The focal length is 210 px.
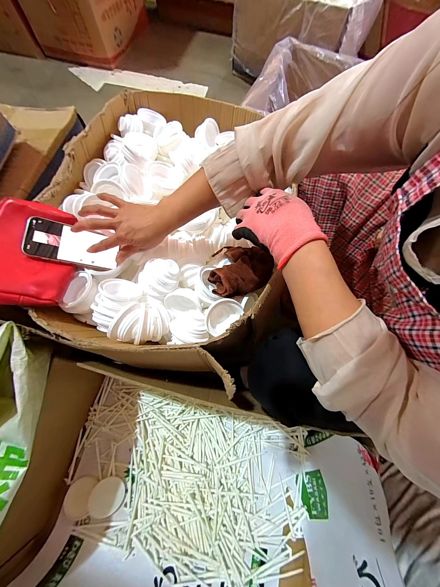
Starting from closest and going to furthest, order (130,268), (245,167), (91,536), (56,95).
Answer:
(245,167) → (130,268) → (91,536) → (56,95)

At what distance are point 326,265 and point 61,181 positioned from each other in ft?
1.76

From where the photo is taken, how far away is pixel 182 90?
1143mm

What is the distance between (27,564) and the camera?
1.447ft

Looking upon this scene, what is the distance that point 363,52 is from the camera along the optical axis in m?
1.23

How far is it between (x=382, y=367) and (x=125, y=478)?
0.70 meters

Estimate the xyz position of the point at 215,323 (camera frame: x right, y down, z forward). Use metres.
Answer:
(-0.009, 0.059, 0.400)

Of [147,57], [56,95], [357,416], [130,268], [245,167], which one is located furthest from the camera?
[147,57]

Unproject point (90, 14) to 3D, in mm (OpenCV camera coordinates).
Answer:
(-582, -1251, 922)

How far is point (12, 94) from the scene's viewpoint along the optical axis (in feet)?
3.23

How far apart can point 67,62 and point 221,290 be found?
1.65m

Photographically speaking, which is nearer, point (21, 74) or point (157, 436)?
point (157, 436)

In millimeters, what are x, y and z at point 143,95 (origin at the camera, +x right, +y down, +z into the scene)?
(-197, -512, 532)

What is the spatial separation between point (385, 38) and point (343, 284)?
1898 millimetres

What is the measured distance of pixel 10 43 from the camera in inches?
40.19

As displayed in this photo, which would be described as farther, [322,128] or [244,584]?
[244,584]

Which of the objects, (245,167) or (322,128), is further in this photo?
(245,167)

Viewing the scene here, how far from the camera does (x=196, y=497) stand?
0.54 meters

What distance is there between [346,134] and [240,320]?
0.26 metres

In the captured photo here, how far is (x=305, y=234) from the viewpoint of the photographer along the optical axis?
23.0 centimetres

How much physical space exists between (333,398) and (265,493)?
0.54m

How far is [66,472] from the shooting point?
0.56 m

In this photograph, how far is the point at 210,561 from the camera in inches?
19.81
